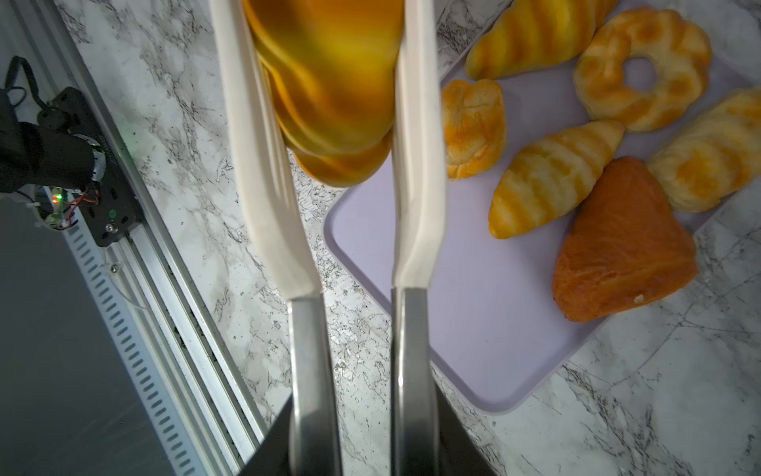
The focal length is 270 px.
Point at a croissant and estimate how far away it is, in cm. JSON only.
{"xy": [553, 172], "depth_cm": 23.0}
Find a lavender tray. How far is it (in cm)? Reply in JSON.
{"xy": [503, 336], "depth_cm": 27.4}
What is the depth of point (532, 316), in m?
0.270
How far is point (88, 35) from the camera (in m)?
0.363
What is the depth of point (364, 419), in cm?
29.7
